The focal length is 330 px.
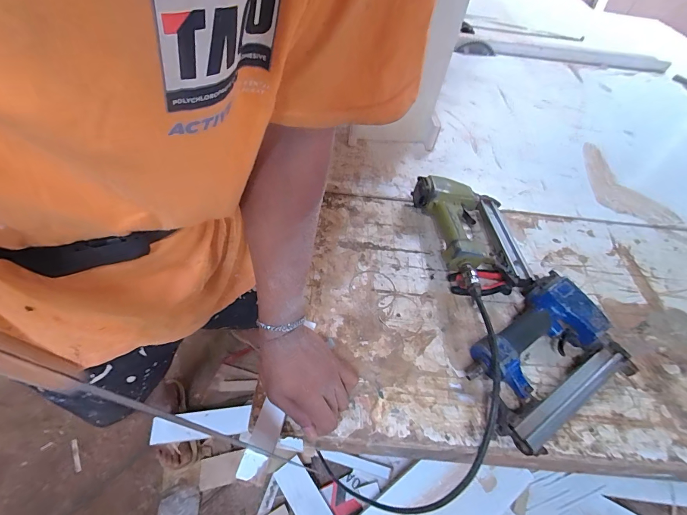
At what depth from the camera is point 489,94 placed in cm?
97.0

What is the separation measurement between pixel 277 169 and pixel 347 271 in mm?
292

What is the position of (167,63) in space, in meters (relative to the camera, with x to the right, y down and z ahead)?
(-0.072, -0.079, 0.133)

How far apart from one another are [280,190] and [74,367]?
193 mm

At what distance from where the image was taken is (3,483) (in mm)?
923

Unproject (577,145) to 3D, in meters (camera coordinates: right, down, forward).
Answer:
(0.577, -0.277, 0.826)

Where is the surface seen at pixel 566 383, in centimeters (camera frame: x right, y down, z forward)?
(29.2, 16.5, 43.2)

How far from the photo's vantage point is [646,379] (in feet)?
1.548

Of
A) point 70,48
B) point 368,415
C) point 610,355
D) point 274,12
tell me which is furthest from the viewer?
point 610,355

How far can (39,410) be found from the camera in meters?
1.029

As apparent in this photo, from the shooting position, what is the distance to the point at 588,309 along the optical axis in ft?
1.535

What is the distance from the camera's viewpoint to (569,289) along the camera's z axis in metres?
0.482

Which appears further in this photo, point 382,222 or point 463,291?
point 382,222

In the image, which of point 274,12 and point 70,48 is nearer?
point 70,48

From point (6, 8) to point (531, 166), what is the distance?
86.7 centimetres

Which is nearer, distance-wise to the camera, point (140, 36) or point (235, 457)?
point (140, 36)

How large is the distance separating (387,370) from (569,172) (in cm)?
65.5

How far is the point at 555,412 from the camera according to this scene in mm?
408

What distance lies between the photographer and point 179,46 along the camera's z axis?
0.131 m

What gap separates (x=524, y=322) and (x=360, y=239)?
294 mm

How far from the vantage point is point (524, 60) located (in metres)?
1.143

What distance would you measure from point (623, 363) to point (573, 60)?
1.179 metres

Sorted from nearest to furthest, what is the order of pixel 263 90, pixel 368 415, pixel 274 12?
pixel 274 12 → pixel 263 90 → pixel 368 415
